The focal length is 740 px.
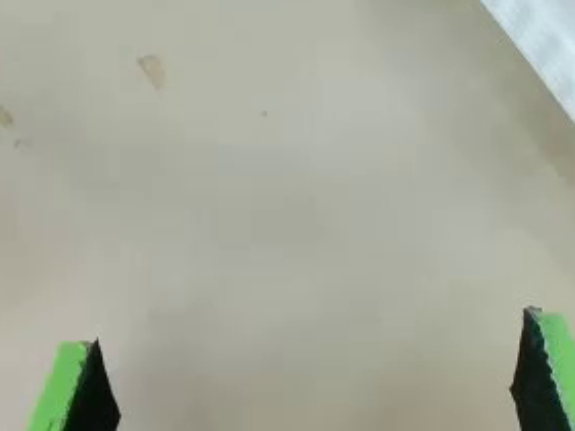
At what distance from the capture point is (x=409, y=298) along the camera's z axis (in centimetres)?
24.5

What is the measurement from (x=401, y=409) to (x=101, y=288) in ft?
0.370

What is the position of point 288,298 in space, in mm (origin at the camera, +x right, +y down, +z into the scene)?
(0, 28, 250)

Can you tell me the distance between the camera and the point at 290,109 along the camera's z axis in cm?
25.0

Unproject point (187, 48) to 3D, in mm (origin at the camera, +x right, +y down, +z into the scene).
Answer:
(-35, -59, 255)

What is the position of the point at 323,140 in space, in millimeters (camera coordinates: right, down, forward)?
(12, -25, 249)

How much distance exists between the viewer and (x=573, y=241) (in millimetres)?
238

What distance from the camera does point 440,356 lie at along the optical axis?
0.799 feet

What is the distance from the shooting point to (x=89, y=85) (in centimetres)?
26.0

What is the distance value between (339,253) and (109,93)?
10.0 centimetres

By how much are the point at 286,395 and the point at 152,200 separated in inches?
3.23

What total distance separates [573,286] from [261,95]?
0.411 ft

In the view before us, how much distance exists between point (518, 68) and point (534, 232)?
5.6cm

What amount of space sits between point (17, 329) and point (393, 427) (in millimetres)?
140

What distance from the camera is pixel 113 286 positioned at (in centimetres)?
25.8

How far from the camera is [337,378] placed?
248 millimetres

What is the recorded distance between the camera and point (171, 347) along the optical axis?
25.5 cm

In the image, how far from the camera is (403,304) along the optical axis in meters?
0.245
